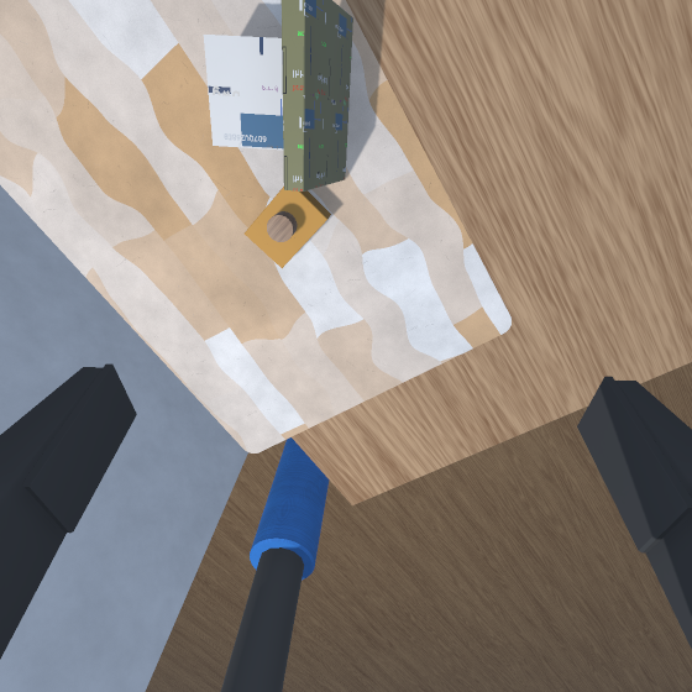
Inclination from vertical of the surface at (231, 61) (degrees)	90
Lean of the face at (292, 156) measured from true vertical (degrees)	77
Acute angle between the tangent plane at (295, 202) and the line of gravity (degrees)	90
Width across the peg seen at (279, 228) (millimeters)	22
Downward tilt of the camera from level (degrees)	62
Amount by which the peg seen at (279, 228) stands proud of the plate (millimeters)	17
